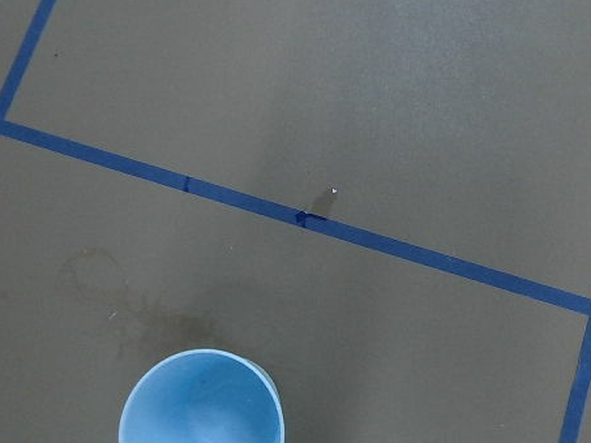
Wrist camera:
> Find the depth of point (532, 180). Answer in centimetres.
~37.1cm.
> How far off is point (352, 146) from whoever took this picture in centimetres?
~38.2cm.
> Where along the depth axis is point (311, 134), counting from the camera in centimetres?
~38.5cm.
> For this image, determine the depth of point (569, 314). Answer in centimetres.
~35.9cm.
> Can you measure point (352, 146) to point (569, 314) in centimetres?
~16.8cm.
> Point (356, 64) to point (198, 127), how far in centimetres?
~11.0cm.
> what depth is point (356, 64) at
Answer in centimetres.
~38.9cm.
